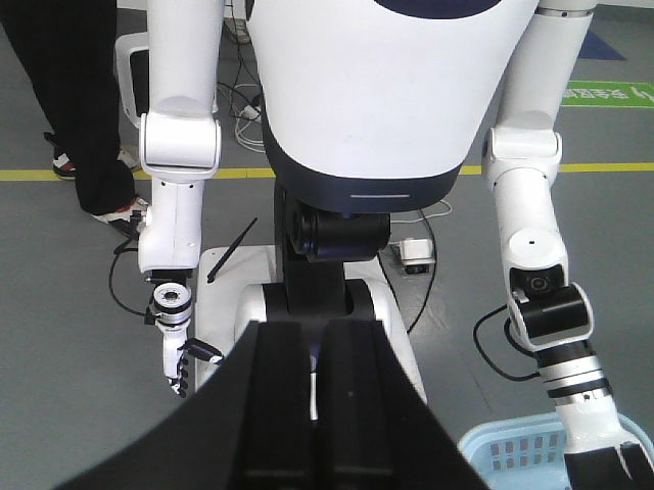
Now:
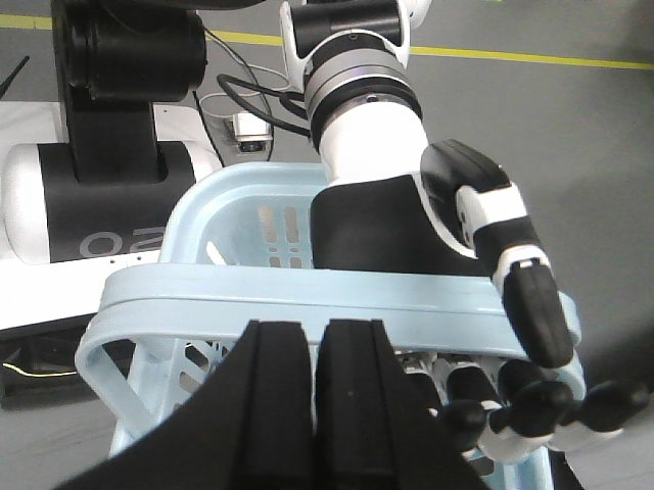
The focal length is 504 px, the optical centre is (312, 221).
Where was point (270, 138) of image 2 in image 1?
[433, 261]
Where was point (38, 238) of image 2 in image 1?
hidden
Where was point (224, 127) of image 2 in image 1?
[391, 251]
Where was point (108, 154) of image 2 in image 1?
[310, 292]
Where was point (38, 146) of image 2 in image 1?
[262, 286]
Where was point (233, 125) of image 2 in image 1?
[400, 250]
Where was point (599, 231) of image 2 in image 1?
out of view
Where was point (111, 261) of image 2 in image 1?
hidden
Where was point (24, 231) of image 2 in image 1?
hidden
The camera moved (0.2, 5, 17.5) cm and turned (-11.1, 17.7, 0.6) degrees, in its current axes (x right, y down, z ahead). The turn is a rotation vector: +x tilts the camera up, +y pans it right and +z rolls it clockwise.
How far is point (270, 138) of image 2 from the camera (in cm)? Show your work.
Match in image 1: (433, 261)
Lens distortion: small
Corrected for the turn = (433, 261) rotated by (11.1, -17.7, -0.6) degrees = (275, 162)
Shift in y = 162 - 138 = 24 px
Pixels from centre = 162 - 221 = -59 px
Depth = (focal length * move down - pixels from centre * move ahead) / shift = (504 * 5 - (-59) * 17.5) / 24 = (2520 - (-1032.5)) / 24 = 3552.5 / 24 = 148.0 cm
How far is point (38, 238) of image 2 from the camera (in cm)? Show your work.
Match in image 1: hidden, so can't triangulate
Estimated depth ≈ 69.3 cm
